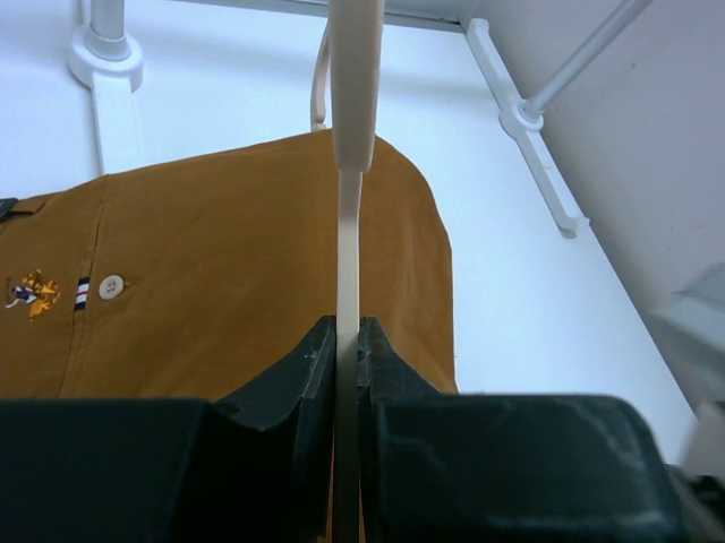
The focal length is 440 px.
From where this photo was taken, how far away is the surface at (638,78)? about 546 mm
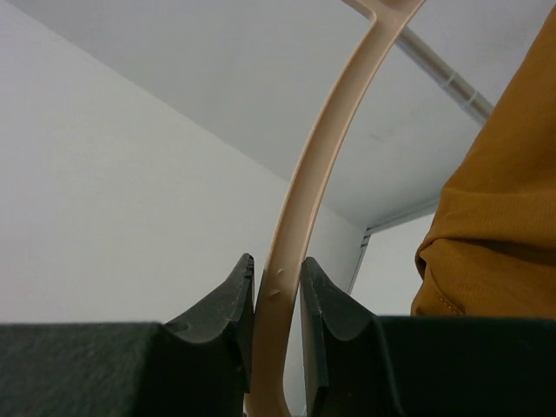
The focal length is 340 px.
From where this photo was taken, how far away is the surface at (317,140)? about 133 mm
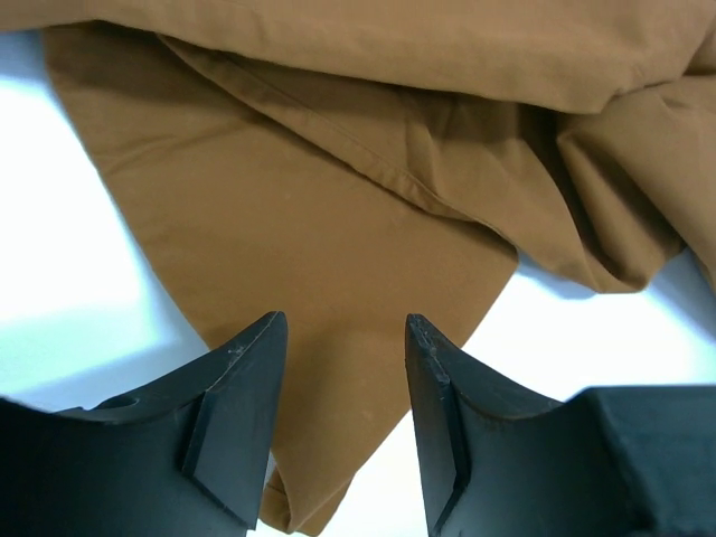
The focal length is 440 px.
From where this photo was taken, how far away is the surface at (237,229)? about 190 mm
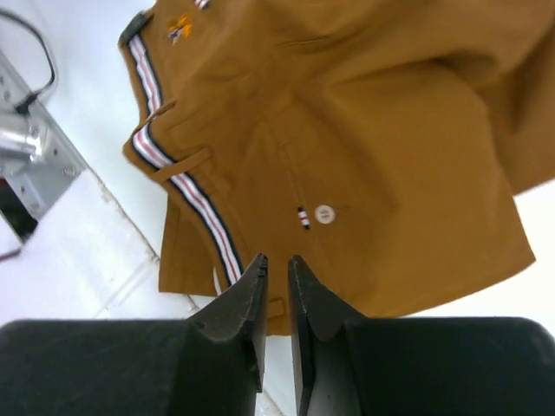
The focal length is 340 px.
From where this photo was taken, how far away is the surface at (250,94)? about 249 mm
